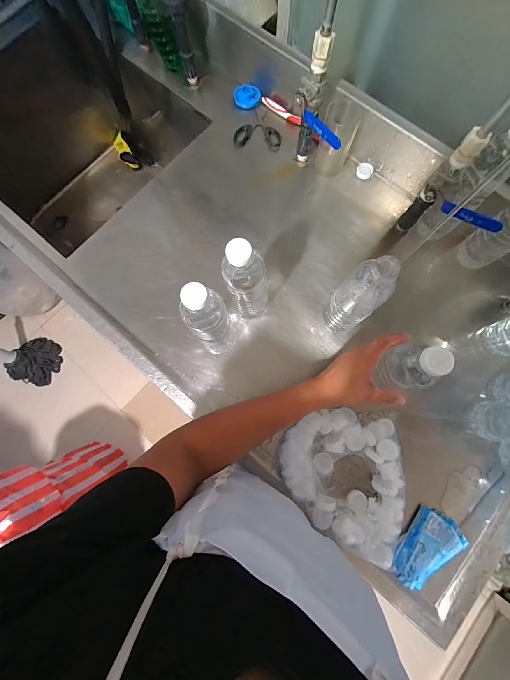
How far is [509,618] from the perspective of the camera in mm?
1086

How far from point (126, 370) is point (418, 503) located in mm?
1463

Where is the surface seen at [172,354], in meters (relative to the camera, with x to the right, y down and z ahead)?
(-0.148, 0.026, 0.510)

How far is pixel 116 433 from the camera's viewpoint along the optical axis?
1404 millimetres

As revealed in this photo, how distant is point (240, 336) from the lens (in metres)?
0.520

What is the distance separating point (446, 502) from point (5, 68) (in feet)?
5.091

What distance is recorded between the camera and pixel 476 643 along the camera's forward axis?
112.2 centimetres

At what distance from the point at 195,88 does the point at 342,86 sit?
34.5 cm

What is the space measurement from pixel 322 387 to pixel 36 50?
1407 mm

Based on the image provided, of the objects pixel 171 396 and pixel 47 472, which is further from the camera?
pixel 47 472

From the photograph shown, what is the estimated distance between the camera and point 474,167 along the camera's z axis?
0.404 meters

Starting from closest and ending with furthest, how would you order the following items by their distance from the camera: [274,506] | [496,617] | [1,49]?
[274,506], [1,49], [496,617]

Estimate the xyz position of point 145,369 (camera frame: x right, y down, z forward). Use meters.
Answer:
(-0.193, 0.052, 0.502)

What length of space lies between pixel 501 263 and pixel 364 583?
614 millimetres

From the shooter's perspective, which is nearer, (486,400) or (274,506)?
(274,506)

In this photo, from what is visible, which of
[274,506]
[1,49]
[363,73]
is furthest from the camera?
[1,49]

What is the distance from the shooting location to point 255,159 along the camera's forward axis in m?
0.615

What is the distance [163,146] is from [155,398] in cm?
108.5

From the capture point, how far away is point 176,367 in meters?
0.506

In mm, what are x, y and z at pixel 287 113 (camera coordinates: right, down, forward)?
(70, -491, 614)

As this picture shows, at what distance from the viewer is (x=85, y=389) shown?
1503mm

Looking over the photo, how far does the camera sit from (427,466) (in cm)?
47.9

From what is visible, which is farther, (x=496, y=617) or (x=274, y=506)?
(x=496, y=617)
